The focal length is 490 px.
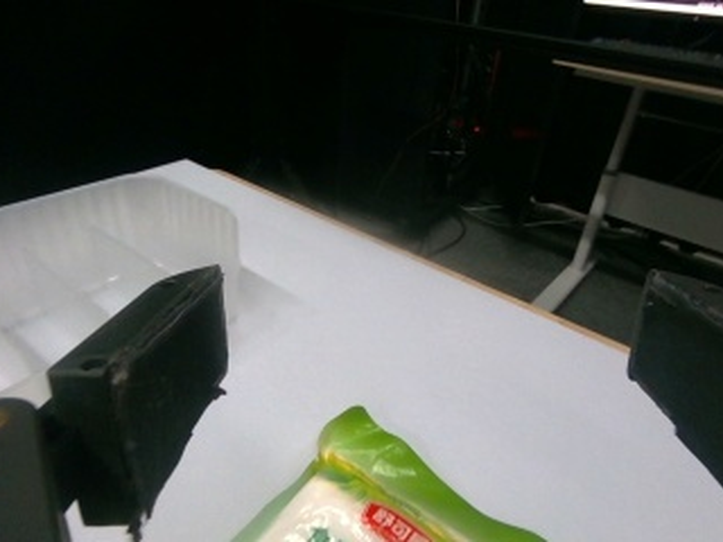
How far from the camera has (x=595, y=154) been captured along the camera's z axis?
1948 millimetres

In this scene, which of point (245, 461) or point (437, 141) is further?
point (437, 141)

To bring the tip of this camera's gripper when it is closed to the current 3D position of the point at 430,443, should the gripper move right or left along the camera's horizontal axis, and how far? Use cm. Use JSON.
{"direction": "right", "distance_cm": 3.4}

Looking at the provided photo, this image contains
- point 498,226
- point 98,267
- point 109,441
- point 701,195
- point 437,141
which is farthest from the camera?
point 498,226

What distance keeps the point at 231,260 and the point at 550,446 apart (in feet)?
0.91

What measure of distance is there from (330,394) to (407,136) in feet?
4.47

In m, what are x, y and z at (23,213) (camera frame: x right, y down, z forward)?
(-0.256, -0.044, 0.379)

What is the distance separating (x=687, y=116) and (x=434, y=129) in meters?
0.78

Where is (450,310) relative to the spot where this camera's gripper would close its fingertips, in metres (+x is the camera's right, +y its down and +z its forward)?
(0.070, 0.030, 0.340)

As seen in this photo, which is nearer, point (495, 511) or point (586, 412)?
point (495, 511)

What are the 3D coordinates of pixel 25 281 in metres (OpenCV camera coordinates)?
(-0.266, 0.008, 0.397)

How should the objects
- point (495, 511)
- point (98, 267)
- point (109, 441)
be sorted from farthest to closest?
point (98, 267)
point (495, 511)
point (109, 441)

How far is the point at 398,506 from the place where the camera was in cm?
25.8

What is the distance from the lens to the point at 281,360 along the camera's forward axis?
38.5 centimetres

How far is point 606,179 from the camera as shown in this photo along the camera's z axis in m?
1.53

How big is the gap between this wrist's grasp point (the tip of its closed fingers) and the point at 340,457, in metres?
0.20

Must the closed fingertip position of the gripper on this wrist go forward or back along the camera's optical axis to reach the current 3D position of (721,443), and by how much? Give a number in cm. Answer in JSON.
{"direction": "back", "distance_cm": 4.2}

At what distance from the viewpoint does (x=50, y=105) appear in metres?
1.02

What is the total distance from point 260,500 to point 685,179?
1669 mm

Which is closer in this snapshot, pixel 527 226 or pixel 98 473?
pixel 98 473

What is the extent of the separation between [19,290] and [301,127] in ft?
4.27

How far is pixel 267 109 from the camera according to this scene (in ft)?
4.82

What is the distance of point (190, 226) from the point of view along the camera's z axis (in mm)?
433

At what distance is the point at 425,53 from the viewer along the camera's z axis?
1468 millimetres

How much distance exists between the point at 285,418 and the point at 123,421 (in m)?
0.29

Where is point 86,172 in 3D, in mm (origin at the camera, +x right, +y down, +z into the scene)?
(-617, -222, 1123)

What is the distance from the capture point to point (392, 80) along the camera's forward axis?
1.50 m
